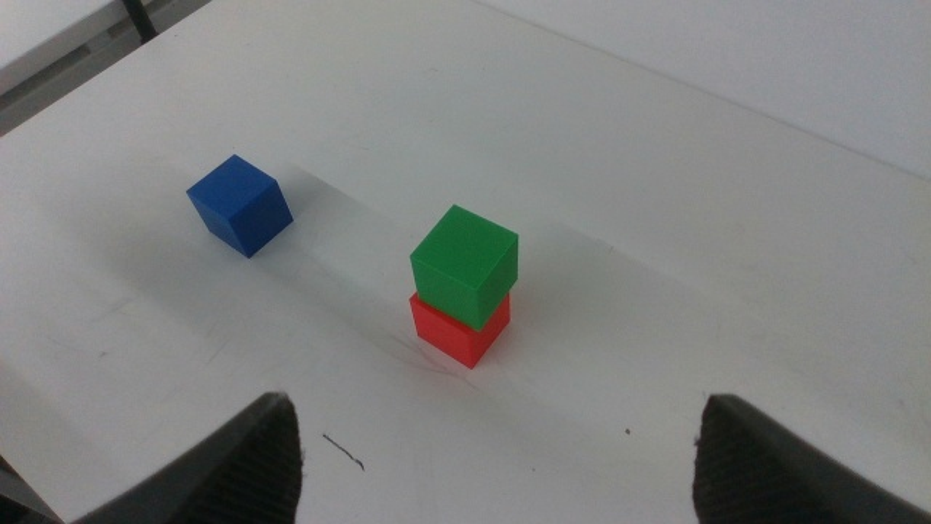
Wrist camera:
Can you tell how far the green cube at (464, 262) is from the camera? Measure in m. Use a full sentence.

The camera depth at the green cube at (464, 262) is 0.404 metres.

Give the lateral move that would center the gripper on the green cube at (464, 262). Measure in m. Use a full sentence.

The side offset from the fingertips to the green cube at (464, 262) works out to 0.008 metres left.

